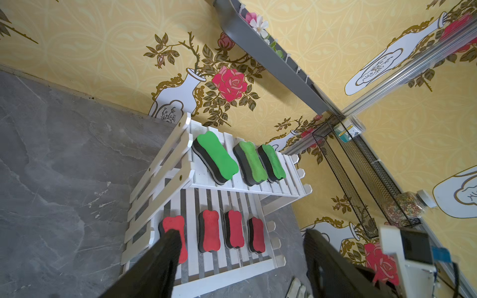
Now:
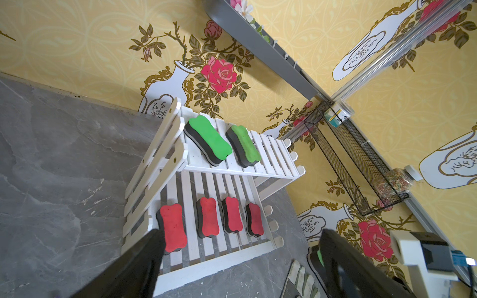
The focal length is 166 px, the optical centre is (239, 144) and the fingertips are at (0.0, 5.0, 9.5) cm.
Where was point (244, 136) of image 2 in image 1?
[251, 154]
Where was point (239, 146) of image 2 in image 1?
[246, 164]
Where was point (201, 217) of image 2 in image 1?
[203, 231]
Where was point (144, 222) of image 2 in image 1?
[146, 234]
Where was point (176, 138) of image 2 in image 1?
[184, 154]
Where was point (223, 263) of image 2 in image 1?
[222, 281]
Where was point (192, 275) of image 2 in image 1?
[190, 292]
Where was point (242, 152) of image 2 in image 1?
[248, 170]
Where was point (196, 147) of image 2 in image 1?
[202, 165]
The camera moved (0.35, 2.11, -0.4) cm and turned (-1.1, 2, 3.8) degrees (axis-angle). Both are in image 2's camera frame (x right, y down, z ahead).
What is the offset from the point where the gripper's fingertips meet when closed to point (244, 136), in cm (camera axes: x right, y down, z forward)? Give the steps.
Same point in image 1: (251, 154)
Lens distortion: small, but non-square pixels can throw off triangulation
Estimated depth ~ 28.7 cm
Right of the camera ~ 0.8 cm
Down from the camera ~ -1.2 cm
From the fingertips = (right, down, depth) - fingertips = (0.8, -1.2, 28.7) - (0.0, 5.0, 9.5) = (0.8, -6.2, 19.2) cm
Between the fingers? no
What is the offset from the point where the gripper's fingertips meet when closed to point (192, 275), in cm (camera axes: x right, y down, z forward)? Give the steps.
Same point in image 1: (190, 292)
Lens distortion: small
Without the rotation = (190, 292) rotated by (1.1, -2, -3.8) degrees = (194, 291)
Parallax in y = 291 - 275 = 16 px
Pixels from centre = 291 - 144 = 147 px
Depth = (focal length * move down - pixels from centre * move ahead) / parallax = (166 * 2.11 - 147 * (-0.4)) / 16 = (350.26 - (-58.8)) / 16 = 409.06 / 16 = 25.6 cm
Right of the camera ~ -7.3 cm
Down from the camera ~ 18.9 cm
From the fingertips = (right, down, depth) - fingertips = (-7.3, 18.9, 25.6) - (0.0, 5.0, 9.5) = (-7.3, 13.9, 16.1) cm
Between the fingers? no
